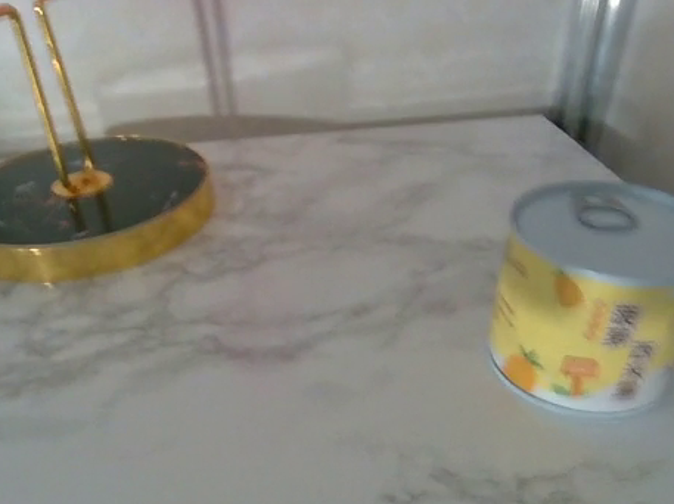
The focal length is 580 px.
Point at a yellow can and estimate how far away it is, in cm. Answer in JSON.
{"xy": [608, 299], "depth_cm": 18.6}
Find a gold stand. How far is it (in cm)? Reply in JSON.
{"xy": [78, 211], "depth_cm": 32.3}
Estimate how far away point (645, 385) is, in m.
0.209
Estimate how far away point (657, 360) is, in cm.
20.1
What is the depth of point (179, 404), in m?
0.231
